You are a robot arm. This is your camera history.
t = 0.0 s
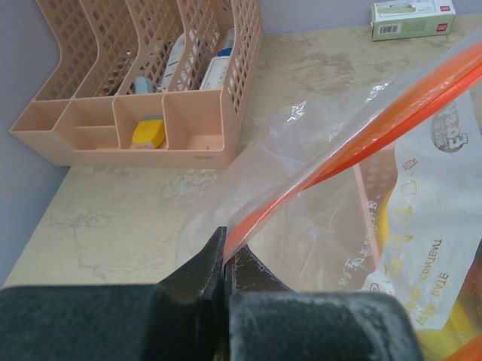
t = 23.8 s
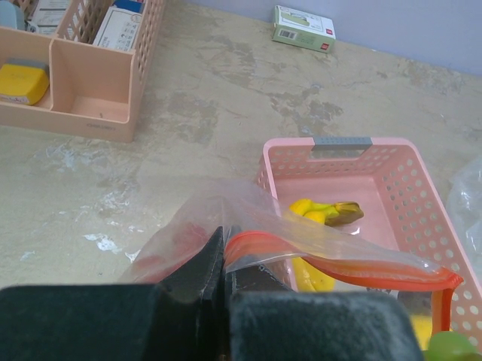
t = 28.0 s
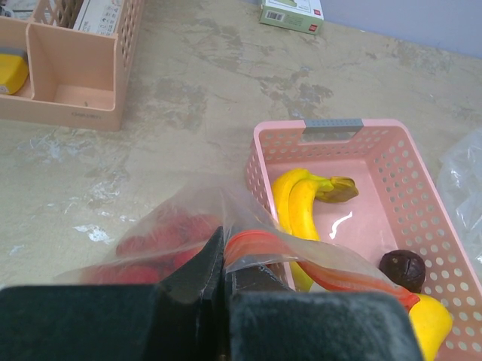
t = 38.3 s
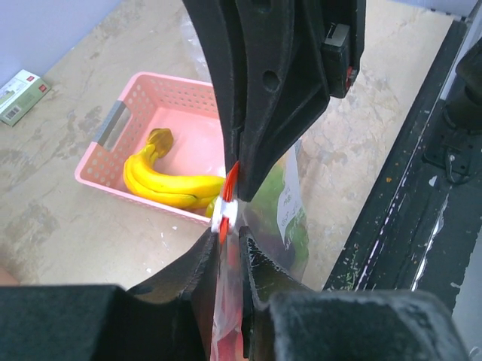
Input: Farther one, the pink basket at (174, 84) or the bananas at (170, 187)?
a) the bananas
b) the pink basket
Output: b)
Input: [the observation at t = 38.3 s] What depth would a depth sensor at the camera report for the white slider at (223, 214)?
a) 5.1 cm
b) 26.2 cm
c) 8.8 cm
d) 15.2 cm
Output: d)
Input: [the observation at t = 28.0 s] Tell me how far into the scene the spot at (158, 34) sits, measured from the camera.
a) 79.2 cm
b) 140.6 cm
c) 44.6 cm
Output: c)
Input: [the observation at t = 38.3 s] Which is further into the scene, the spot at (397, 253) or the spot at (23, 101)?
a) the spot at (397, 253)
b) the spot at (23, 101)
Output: b)
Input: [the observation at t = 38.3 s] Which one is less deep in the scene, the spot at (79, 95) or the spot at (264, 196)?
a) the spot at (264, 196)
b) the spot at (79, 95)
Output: a)
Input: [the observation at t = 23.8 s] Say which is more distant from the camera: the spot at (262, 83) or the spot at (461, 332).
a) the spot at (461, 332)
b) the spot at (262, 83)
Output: b)
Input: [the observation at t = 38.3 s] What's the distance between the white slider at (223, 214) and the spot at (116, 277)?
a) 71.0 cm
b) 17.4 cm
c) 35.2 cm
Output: c)
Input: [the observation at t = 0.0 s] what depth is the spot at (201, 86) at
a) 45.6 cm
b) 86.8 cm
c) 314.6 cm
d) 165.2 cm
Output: a)
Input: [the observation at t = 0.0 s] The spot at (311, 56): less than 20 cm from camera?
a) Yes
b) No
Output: b)
